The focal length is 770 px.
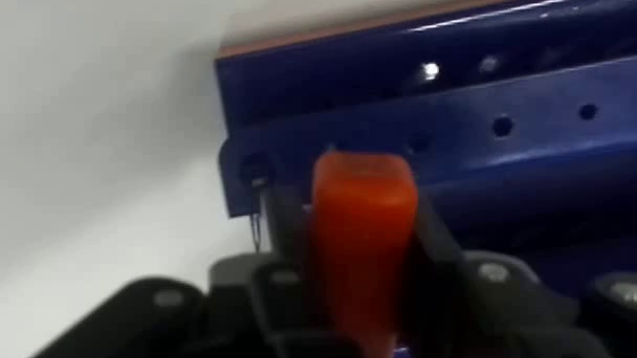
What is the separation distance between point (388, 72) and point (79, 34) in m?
0.12

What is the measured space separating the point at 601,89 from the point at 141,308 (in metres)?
0.17

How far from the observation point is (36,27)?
0.937 feet

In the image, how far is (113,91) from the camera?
11.61 inches

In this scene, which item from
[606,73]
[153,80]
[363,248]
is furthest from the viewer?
[153,80]

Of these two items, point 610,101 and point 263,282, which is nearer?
point 263,282

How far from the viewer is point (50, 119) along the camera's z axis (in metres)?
0.29

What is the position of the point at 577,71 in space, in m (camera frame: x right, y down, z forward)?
(0.074, -0.031, 0.235)

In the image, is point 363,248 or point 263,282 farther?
point 363,248

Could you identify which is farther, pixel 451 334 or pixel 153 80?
pixel 153 80

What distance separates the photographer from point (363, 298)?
0.15m

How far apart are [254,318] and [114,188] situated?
20.0 cm

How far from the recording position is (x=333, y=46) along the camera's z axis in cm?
26.2

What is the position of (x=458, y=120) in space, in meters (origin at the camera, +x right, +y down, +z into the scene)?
(0.041, -0.017, 0.238)

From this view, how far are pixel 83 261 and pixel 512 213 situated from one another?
173 millimetres

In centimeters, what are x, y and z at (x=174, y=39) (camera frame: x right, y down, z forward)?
(-5.5, -5.3, 29.1)

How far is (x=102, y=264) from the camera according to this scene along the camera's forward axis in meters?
0.31

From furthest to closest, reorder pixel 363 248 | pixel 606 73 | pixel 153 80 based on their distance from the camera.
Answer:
pixel 153 80, pixel 606 73, pixel 363 248

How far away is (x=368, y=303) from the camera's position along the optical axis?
156 mm

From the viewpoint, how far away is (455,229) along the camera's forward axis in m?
0.30

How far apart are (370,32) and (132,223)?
123 millimetres

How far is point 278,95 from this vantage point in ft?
0.87

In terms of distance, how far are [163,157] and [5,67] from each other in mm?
70
